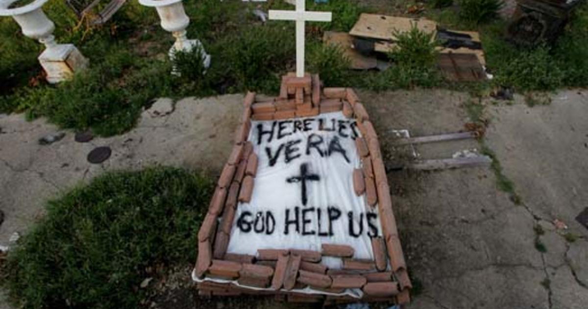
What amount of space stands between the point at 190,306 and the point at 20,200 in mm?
2310

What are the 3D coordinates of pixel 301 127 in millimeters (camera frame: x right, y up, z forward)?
(77, 275, 3791)

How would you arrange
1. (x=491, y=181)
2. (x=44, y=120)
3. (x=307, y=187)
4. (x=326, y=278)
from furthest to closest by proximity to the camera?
1. (x=44, y=120)
2. (x=491, y=181)
3. (x=307, y=187)
4. (x=326, y=278)

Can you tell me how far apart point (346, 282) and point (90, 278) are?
6.88ft

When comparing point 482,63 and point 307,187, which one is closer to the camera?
point 307,187

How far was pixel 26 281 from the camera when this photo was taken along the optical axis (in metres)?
3.14

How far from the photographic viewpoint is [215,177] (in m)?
3.99

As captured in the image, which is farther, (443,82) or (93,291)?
(443,82)

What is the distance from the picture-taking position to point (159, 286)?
321cm

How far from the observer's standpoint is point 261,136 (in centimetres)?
379

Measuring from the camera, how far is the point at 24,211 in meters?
3.82

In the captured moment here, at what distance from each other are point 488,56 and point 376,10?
1997 millimetres

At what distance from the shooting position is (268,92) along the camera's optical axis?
489 cm

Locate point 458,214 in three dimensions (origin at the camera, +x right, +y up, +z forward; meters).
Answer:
(1.60, -0.58, 3.65)

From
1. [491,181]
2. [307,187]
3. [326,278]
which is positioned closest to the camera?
[326,278]

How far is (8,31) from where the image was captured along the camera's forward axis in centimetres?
634

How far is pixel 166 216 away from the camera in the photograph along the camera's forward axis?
3.51m

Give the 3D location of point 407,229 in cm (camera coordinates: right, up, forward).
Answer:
(108, -71, 354)

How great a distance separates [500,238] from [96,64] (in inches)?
221

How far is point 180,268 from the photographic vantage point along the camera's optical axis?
3311 millimetres

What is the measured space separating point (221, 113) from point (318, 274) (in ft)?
8.75

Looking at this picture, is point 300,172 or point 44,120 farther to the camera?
point 44,120

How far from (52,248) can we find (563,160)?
517 cm
